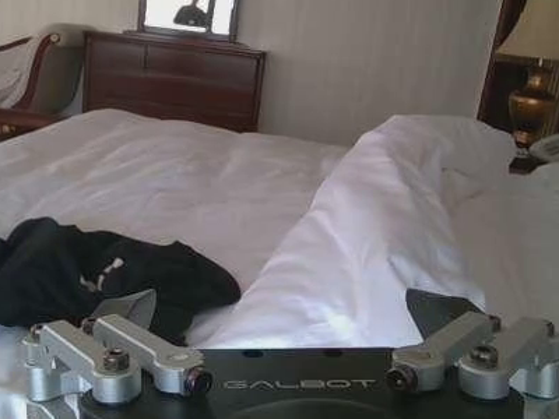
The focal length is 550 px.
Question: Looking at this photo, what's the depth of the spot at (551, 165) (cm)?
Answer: around 203.3 centimetres

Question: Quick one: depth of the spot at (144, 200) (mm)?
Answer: around 1080 millimetres

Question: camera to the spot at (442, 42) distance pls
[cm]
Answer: around 376.6 centimetres

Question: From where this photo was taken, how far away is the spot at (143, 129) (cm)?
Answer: around 175.5 centimetres

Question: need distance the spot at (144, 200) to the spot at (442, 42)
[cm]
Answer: around 322.4 centimetres

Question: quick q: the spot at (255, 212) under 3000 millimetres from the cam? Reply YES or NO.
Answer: YES

